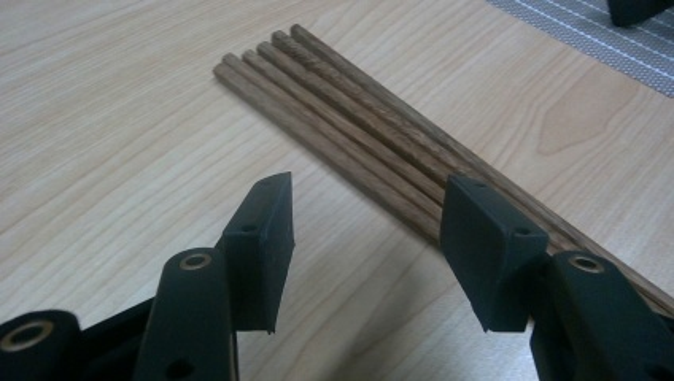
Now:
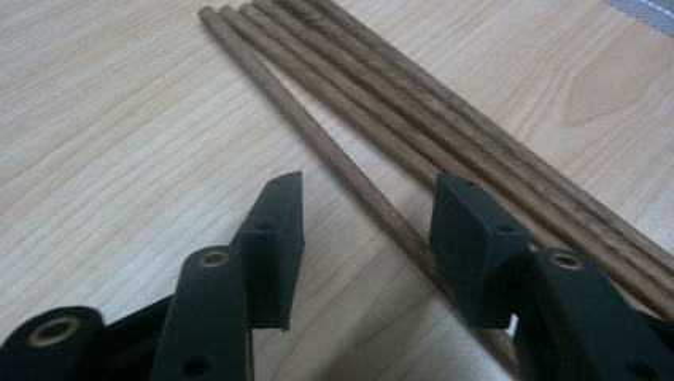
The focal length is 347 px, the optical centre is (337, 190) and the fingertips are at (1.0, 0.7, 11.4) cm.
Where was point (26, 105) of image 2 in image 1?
[50, 141]
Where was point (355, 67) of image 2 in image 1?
[350, 105]
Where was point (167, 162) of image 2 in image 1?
[180, 192]
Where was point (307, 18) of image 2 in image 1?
[306, 61]
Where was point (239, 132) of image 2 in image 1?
[245, 164]
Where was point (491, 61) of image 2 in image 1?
[472, 98]
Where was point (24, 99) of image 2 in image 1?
[49, 135]
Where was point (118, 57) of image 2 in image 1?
[135, 97]
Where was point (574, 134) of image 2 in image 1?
[547, 162]
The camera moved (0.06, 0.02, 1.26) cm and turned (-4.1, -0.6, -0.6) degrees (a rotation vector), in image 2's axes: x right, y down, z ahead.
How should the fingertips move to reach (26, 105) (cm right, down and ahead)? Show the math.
In image 1: (50, 141)
Lens distortion: small
With the camera's turn undone = (50, 141) rotated by (4.1, 0.6, 0.6) degrees = (53, 113)
Parallax in x = 53 - 26 = 27 px
Pixels from centre = 53 - 337 = -284 px
Depth = (focal length × move right - pixels from centre × move ahead) / parallax = (347 × 0.06 - (-284) × 1.26) / 27 = (20.82 - (-357.84)) / 27 = 378.66 / 27 = 14.0 cm
Right of the camera ≈ -12.7 cm
Down from the camera ≈ -3.5 cm
Offset = (right, down, depth) - fingertips = (-12.7, -3.5, 14.0) - (1.0, 0.7, 11.4) = (-13.7, -4.2, 2.6) cm
Between the fingers? no
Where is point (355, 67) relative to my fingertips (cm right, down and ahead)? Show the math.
In image 1: (350, 105)
Lens distortion: small
With the camera's turn undone = (350, 105) rotated by (4.1, 0.6, 0.6) degrees = (355, 78)
Parallax in y = 78 - 67 = 11 px
Pixels from centre = 78 - 190 = -112 px
Depth = (focal length × move down - pixels from centre × move ahead) / parallax = (347 × 0.02 - (-112) × 1.26) / 11 = (6.94 - (-141.12)) / 11 = 148.06 / 11 = 13.5 cm
Right of the camera = (x - centre x) × depth / focal length = (355 - 337) × 13.5 / 347 = 0.7 cm
Down from the camera = (y - centre y) × depth / focal length = (67 - 190) × 13.5 / 347 = -4.8 cm
Offset = (right, down, depth) - fingertips = (0.7, -4.8, 13.5) - (1.0, 0.7, 11.4) = (-0.3, -5.5, 2.1) cm
Between the fingers? no
